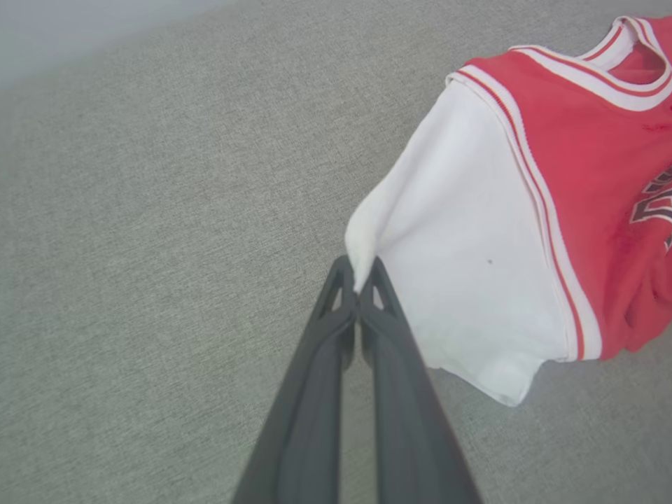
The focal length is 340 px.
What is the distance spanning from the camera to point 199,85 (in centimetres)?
25.5

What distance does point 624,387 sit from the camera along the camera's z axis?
175 millimetres

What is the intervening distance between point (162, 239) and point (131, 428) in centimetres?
10.1

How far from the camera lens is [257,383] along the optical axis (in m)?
0.183

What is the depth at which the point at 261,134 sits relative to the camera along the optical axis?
0.762 ft

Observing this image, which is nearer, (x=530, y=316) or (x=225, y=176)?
(x=530, y=316)

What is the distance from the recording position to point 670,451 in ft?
0.552

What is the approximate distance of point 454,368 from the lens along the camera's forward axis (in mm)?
162

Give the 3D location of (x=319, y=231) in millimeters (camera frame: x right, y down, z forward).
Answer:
(-10, -12, 205)

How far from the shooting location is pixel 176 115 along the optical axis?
0.806ft

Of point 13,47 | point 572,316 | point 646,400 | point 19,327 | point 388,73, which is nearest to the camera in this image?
point 572,316

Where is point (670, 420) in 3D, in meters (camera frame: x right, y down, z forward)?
(0.189, 0.097, 0.172)

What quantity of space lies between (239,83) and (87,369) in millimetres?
204

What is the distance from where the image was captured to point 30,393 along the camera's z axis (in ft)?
0.628

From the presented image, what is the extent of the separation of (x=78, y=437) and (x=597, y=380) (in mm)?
277

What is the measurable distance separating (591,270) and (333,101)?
0.191m

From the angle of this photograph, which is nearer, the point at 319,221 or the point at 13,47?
the point at 319,221

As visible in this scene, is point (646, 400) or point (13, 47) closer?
point (646, 400)

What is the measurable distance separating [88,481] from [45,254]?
0.427 feet

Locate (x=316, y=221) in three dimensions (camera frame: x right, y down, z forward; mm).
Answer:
(-12, -18, 208)

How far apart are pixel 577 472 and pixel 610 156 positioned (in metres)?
0.176

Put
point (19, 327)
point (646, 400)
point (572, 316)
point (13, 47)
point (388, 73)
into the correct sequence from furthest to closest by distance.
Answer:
point (13, 47) → point (388, 73) → point (19, 327) → point (646, 400) → point (572, 316)

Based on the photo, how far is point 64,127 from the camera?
0.255 m
